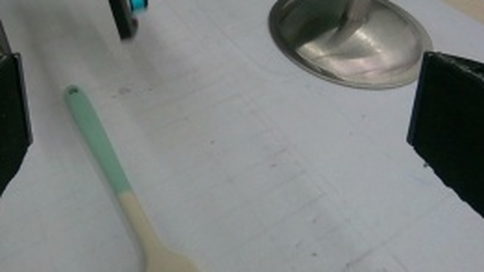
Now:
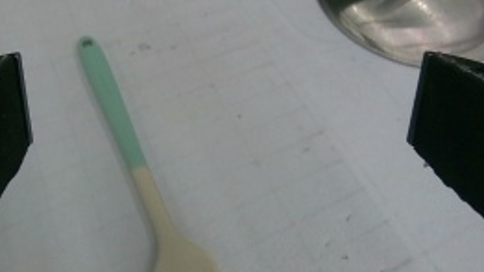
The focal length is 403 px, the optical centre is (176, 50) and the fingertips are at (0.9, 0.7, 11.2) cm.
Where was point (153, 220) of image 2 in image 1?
[140, 237]
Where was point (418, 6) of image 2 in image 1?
[361, 39]
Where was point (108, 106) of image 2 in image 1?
[94, 143]
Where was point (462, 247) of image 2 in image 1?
[414, 235]
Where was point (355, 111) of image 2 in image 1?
[314, 130]
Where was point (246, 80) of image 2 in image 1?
[216, 111]
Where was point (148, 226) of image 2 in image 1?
[136, 243]
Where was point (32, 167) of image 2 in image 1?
[28, 200]
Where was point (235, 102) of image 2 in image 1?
[207, 131]
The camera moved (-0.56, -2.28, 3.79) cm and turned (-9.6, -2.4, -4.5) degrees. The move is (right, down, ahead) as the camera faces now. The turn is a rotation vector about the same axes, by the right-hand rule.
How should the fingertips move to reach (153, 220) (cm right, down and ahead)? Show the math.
In image 1: (140, 237)
Lens distortion: small
Corrected for the turn = (140, 237) rotated by (9.6, 2.4, 4.5) degrees = (148, 157)
Shift in y = 157 - 220 = -63 px
Pixels from centre = 157 - 50 = 107 px
Depth = (focal length × move down - pixels from centre × move ahead) / shift = (403 × (-2.28) - 107 × 3.79) / (-63) = (-918.84 - 405.53) / (-63) = -1324.37 / (-63) = 21.0 cm
Right of the camera = (x - centre x) × depth / focal length = (153 - 176) × 21.0 / 403 = -1.2 cm
Down from the camera = (y - centre y) × depth / focal length = (220 - 50) × 21.0 / 403 = 8.9 cm
Offset = (right, down, depth) - fingertips = (-1.2, 8.9, 21.0) - (0.9, 0.7, 11.2) = (-2.1, 8.2, 9.8) cm
Between the fingers? no
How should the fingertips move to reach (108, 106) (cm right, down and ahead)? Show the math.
In image 1: (94, 143)
Lens distortion: small
Corrected for the turn = (94, 143) rotated by (9.6, 2.4, 4.5) degrees = (109, 68)
Shift in y = 68 - 106 = -38 px
Pixels from centre = 68 - 50 = 18 px
Depth = (focal length × move down - pixels from centre × move ahead) / shift = (403 × (-2.28) - 18 × 3.79) / (-38) = (-918.84 - 68.22) / (-38) = -987.06 / (-38) = 26.0 cm
Right of the camera = (x - centre x) × depth / focal length = (108 - 176) × 26.0 / 403 = -4.4 cm
Down from the camera = (y - centre y) × depth / focal length = (106 - 50) × 26.0 / 403 = 3.6 cm
Offset = (right, down, depth) - fingertips = (-4.4, 3.6, 26.0) - (0.9, 0.7, 11.2) = (-5.3, 2.9, 14.8) cm
Between the fingers? no
